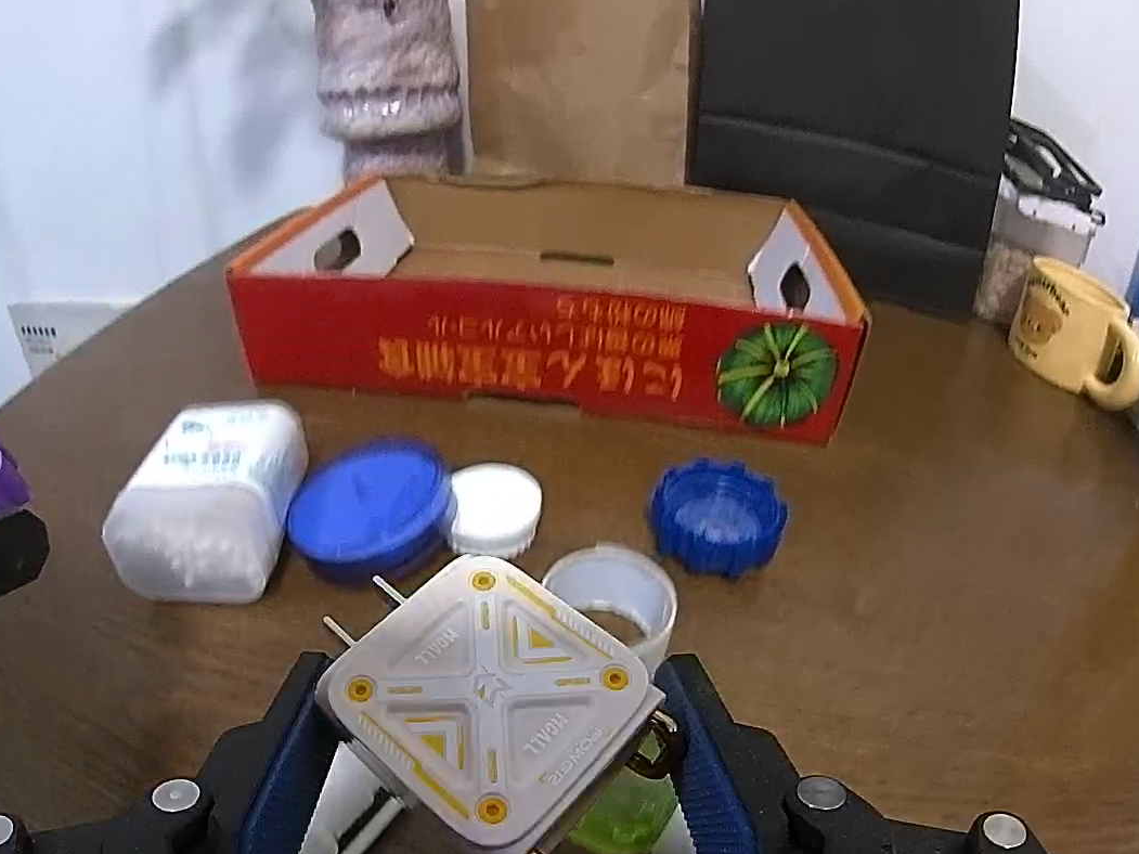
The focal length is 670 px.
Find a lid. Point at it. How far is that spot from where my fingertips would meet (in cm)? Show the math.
Where the fingertips would meet: at (504, 673), depth ≈ 12.9 cm
Lid: at (373, 510), depth ≈ 24.0 cm
Ahead = object depth - fingertip depth = 24.0 - 12.9 = 11.1 cm
Right of the fingertips ≈ -4.7 cm
Down from the fingertips ≈ -2.9 cm
Straight-line distance = sqrt(ahead^2 + right^2 + down^2) = sqrt(11.1^2 + (-4.7)^2 + (-2.9)^2) = 12.4 cm
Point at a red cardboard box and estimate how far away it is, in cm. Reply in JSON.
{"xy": [613, 300], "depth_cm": 28.3}
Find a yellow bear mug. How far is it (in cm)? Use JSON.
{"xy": [1059, 339], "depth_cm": 34.9}
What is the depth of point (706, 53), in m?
0.399
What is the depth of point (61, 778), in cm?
17.4
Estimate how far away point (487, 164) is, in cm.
56.5
